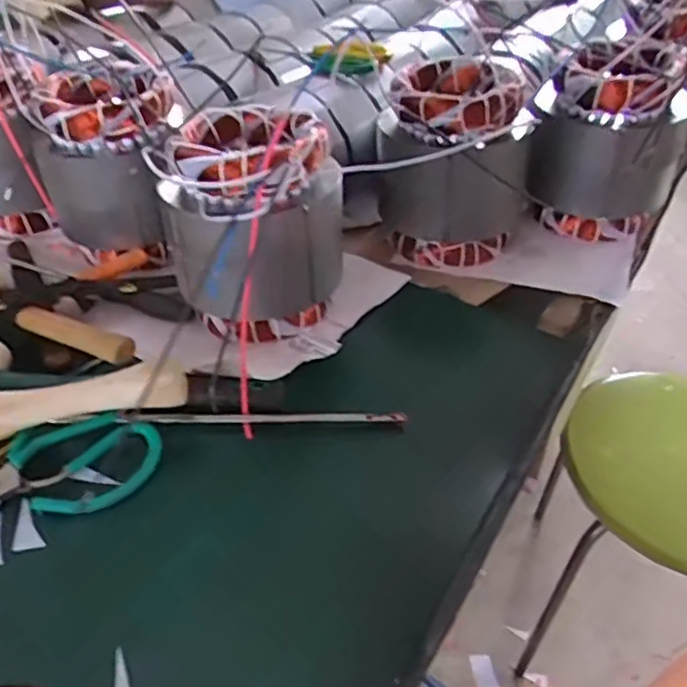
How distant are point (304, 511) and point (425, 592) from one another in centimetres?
11.3

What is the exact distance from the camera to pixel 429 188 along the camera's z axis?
0.677 meters

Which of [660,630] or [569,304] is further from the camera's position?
[660,630]

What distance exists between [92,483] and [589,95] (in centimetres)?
59.4

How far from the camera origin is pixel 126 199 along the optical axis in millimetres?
662

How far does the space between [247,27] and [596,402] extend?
2.760ft

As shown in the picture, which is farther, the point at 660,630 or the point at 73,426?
the point at 660,630

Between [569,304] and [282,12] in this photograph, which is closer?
[569,304]

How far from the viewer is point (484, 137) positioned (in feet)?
2.133

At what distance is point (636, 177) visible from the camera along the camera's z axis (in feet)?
2.168

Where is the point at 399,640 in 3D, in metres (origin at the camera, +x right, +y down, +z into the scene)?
(0.044, 0.232, 0.505)

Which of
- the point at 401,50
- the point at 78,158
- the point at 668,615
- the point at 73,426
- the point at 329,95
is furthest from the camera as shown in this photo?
the point at 668,615

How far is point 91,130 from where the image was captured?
2.055ft

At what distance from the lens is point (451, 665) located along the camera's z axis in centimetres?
111.9

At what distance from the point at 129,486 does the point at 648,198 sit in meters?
0.622

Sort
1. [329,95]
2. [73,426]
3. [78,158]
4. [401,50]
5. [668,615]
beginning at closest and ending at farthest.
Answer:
[73,426]
[78,158]
[329,95]
[401,50]
[668,615]

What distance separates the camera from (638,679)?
3.517ft

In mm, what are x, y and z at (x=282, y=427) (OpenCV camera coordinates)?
(-49, 68, 519)

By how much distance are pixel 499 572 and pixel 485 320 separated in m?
0.897

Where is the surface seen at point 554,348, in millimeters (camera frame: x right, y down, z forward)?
(205, 4, 627)

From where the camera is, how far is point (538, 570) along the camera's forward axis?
54.32 inches

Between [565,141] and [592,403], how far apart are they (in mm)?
450

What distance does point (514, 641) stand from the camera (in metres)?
1.194
